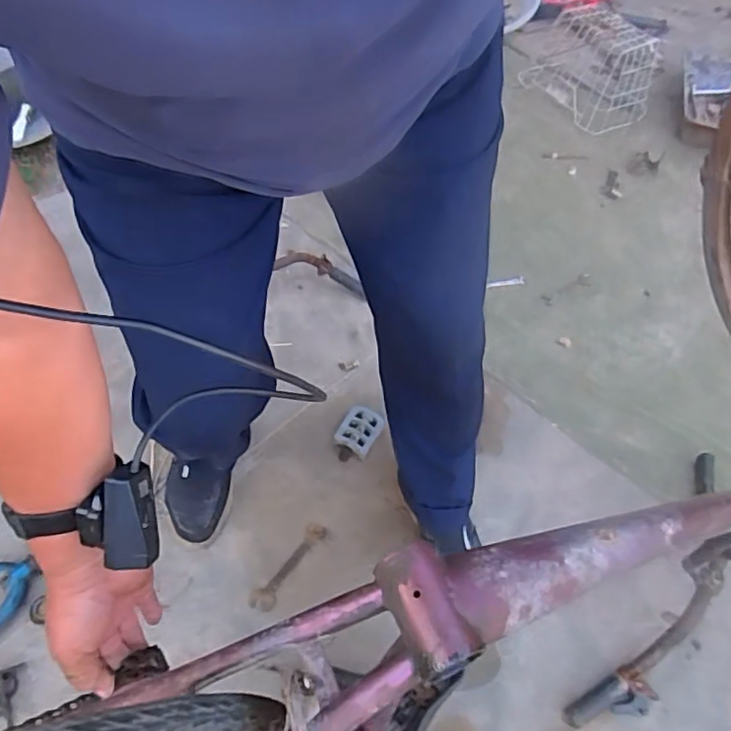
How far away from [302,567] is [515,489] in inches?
16.29

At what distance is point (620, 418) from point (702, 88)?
4.576 feet

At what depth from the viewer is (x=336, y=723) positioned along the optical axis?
325 mm

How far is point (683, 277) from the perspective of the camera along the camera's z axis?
1.41m

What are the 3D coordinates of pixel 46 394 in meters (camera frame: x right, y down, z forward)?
(-0.184, 0.017, 0.339)

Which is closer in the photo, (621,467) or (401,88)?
(401,88)

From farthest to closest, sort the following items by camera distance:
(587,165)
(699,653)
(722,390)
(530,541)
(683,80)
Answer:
(683,80) > (587,165) > (722,390) > (699,653) > (530,541)

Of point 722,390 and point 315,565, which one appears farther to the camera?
point 722,390

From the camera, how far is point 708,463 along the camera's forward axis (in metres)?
1.11

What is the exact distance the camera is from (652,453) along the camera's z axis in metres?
1.13

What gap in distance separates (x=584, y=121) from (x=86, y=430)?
5.759 ft

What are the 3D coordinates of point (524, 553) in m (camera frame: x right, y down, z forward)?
(0.102, 0.120, 0.377)

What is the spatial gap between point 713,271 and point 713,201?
77 mm

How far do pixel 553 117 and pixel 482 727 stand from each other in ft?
5.11

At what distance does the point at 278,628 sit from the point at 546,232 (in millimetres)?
1340

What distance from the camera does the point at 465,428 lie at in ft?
2.65

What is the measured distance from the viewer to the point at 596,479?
1090 millimetres

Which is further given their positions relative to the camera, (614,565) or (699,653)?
(699,653)

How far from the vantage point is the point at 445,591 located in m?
0.34

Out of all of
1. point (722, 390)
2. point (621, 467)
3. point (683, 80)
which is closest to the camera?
point (621, 467)

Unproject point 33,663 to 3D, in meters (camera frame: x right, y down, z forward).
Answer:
(-0.462, 0.414, 0.817)

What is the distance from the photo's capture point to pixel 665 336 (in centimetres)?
132.8

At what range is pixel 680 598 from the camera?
955 millimetres
